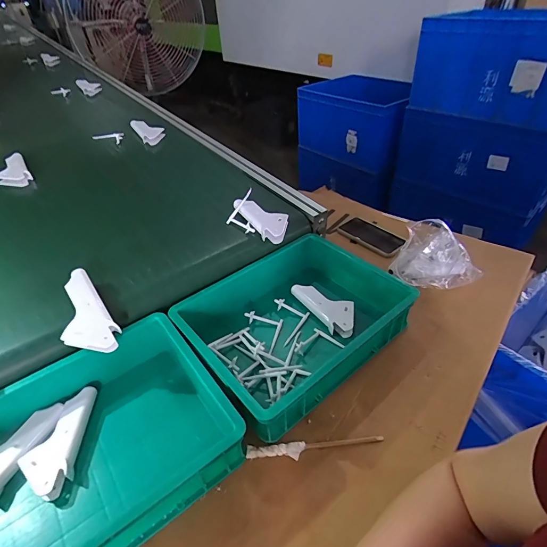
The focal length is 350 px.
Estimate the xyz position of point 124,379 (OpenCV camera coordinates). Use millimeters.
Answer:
(-242, 172, 573)

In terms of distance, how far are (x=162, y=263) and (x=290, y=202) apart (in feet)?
1.01

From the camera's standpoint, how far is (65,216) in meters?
0.75

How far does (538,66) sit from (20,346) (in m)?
1.87

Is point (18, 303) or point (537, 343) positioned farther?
point (537, 343)

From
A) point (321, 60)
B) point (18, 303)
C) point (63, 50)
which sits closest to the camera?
point (18, 303)

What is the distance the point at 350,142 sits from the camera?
2065 mm

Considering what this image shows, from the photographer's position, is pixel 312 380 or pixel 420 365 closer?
pixel 312 380

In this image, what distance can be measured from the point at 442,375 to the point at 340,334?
17.0 cm

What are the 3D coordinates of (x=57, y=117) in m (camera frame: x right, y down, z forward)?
(-1.041, -0.751, 1.701)

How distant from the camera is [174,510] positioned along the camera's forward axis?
1.396ft

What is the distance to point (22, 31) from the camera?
2.08 metres

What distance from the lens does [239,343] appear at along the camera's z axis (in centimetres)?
61.8

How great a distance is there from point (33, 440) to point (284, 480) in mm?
347

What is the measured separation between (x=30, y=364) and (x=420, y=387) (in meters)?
0.58

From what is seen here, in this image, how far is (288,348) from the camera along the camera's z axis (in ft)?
1.98

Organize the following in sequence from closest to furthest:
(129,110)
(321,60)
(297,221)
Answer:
1. (297,221)
2. (129,110)
3. (321,60)

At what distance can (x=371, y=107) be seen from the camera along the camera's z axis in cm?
183.4

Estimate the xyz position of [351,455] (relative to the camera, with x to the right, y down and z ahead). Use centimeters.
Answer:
(10.3, 24.1, 46.9)

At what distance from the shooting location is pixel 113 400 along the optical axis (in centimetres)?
54.3

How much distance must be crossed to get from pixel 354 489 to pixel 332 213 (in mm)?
684

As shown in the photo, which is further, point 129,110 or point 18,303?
point 129,110

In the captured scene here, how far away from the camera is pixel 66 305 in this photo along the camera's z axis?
0.56 metres
